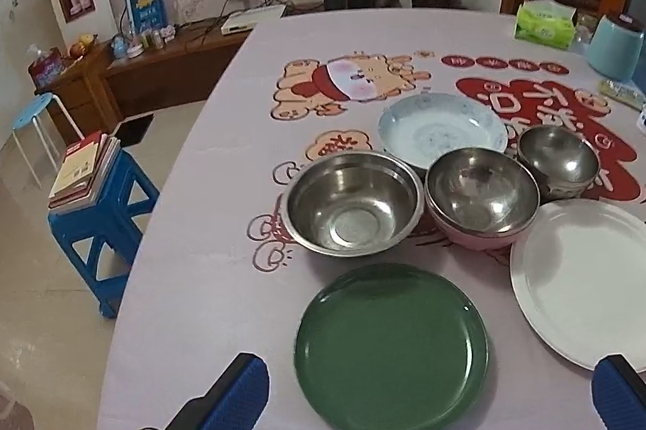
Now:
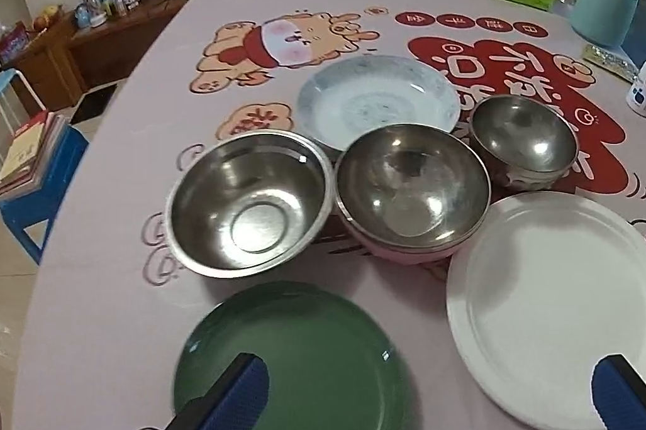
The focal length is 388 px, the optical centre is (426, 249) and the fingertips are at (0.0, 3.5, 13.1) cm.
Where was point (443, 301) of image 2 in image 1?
[507, 278]
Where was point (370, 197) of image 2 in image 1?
[450, 201]
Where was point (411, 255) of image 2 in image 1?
[486, 240]
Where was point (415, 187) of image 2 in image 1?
[483, 194]
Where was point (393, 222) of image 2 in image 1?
[468, 220]
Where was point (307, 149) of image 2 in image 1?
[398, 167]
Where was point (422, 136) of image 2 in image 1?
[488, 156]
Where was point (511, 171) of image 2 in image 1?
[551, 182]
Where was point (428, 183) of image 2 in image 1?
[492, 191]
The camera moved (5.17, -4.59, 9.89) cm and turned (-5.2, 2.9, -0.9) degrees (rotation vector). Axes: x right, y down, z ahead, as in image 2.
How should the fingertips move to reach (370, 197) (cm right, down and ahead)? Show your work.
Match in image 1: (450, 201)
Lens distortion: small
Without the rotation = (450, 201) rotated by (5.2, -2.9, 0.9) degrees = (432, 165)
Parallax in x = 432 - 370 = 62 px
Pixels from centre = 432 - 426 = 6 px
Depth = (focal length × move right - pixels from centre × move ahead) / parallax = (388 × 5.17 - 6 × 9.89) / 62 = (2005.96 - 59.34) / 62 = 1946.62 / 62 = 31.4 cm
Right of the camera = (x - centre x) × depth / focal length = (370 - 426) × 31.4 / 388 = -4.5 cm
Down from the camera = (y - centre y) × depth / focal length = (197 - 249) × 31.4 / 388 = -4.2 cm
Offset = (right, down, depth) - fingertips = (-4.5, -4.2, 31.4) - (0.0, 3.5, 13.1) = (-4.5, -7.7, 18.3) cm
Would closing now pinch that exact spot? no
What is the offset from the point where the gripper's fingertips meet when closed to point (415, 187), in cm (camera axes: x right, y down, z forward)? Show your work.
Match in image 1: (483, 194)
Lens distortion: small
Without the rotation = (483, 194) rotated by (5.2, -2.9, 0.9) degrees = (465, 159)
Parallax in x = 465 - 415 = 50 px
Pixels from centre = 465 - 426 = 39 px
Depth = (focal length × move right - pixels from centre × move ahead) / parallax = (388 × 5.17 - 39 × 9.89) / 50 = (2005.96 - 385.71) / 50 = 1620.25 / 50 = 32.4 cm
Right of the camera = (x - centre x) × depth / focal length = (415 - 426) × 32.4 / 388 = -0.9 cm
Down from the camera = (y - centre y) × depth / focal length = (187 - 249) × 32.4 / 388 = -5.2 cm
Offset = (right, down, depth) - fingertips = (-0.9, -5.2, 32.4) - (0.0, 3.5, 13.1) = (-0.9, -8.7, 19.3) cm
Would closing now pinch that exact spot? no
